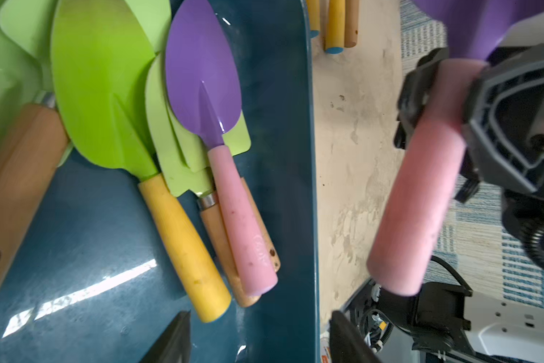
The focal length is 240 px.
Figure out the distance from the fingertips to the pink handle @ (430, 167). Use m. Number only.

0.088

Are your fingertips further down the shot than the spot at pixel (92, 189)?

yes

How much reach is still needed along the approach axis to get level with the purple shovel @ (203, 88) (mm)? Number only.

126

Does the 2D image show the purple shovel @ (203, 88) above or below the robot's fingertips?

above

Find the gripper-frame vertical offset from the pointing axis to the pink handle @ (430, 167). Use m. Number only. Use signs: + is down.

-0.040

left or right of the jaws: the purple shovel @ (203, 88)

left

